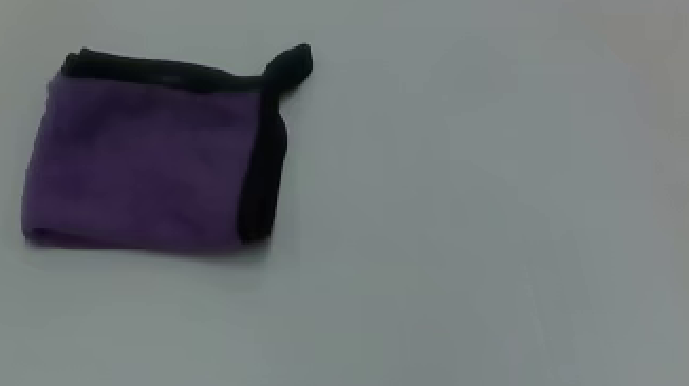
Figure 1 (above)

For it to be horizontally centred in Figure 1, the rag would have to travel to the right.
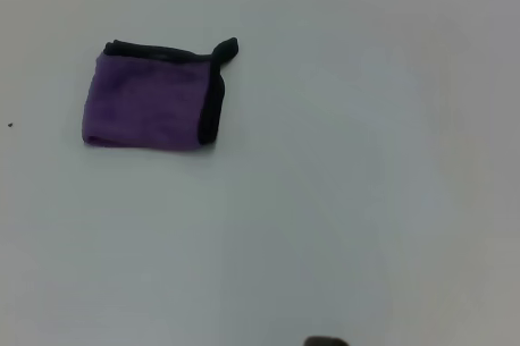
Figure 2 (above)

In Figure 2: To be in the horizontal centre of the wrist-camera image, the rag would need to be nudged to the right.
